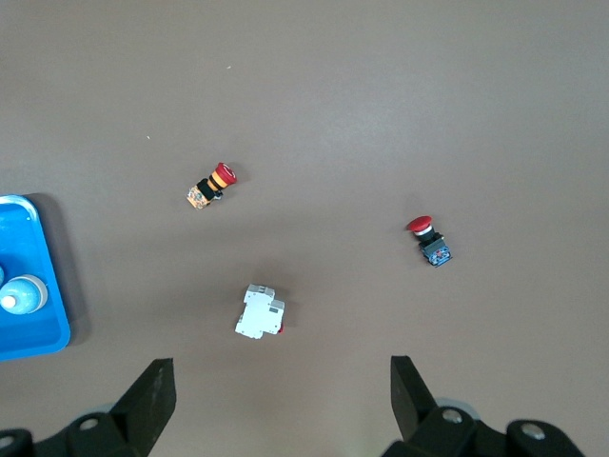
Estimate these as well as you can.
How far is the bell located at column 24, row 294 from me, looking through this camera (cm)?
57.6 centimeters
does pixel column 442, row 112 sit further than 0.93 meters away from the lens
no
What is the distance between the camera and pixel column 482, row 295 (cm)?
61.9 centimeters
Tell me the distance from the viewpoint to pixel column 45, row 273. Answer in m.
0.581 meters
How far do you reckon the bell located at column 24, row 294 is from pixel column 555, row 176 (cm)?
86.5 centimeters
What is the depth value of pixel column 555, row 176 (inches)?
23.0 inches
